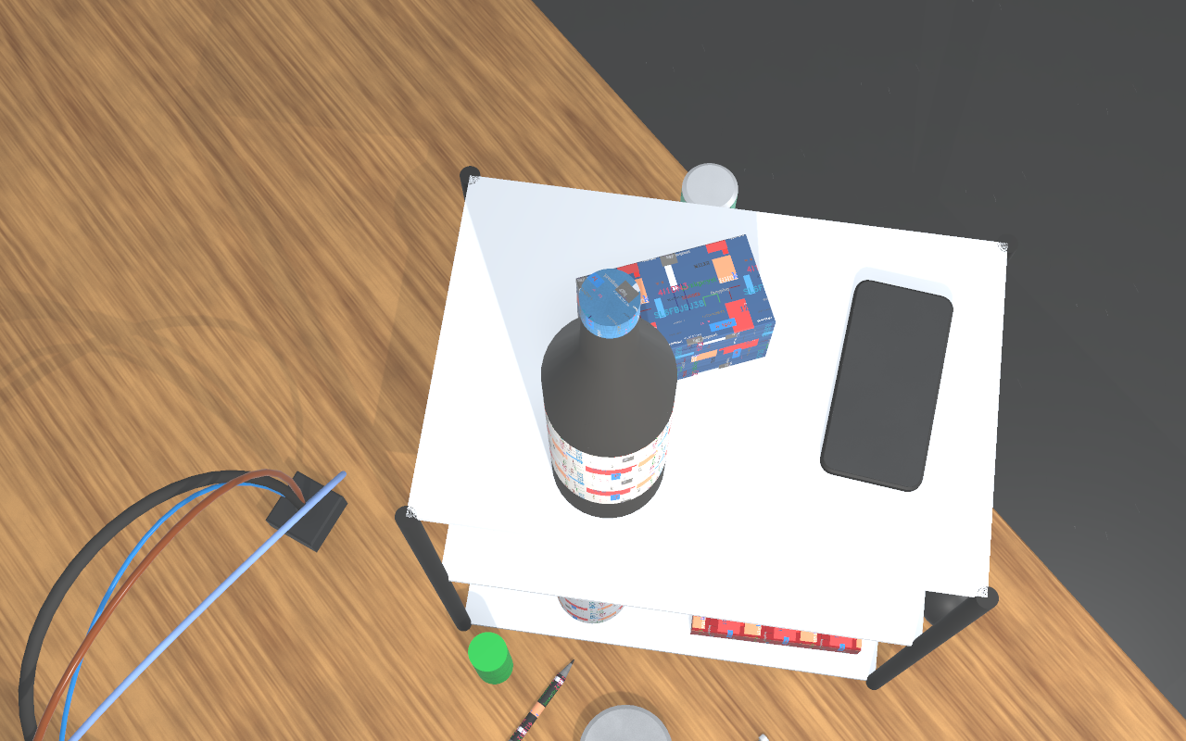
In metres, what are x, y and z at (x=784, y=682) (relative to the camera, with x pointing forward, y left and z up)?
(1.383, -0.178, -0.289)

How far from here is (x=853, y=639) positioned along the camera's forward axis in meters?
1.36

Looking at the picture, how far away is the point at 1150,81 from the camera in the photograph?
2.57 m

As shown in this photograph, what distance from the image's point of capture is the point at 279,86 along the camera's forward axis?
1590mm

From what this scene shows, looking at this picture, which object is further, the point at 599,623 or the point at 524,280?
the point at 599,623

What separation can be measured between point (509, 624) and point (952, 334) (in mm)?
556

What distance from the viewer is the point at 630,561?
3.931 ft

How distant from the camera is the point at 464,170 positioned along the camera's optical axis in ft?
3.53

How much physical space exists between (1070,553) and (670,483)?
1.49 metres

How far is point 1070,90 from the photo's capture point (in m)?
2.56

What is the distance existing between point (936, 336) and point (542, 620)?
53.6cm

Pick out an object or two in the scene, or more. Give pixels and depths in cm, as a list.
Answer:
- phone (887, 386): 101.1 cm
- bottle (609, 400): 79.1 cm

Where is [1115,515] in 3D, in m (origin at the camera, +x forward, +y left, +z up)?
(2.322, -0.814, -0.226)

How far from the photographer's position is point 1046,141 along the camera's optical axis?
2.53 m

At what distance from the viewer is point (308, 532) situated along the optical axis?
4.595ft

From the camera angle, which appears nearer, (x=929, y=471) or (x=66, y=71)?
(x=929, y=471)

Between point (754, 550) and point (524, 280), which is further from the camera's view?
point (524, 280)

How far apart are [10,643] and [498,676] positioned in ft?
1.53
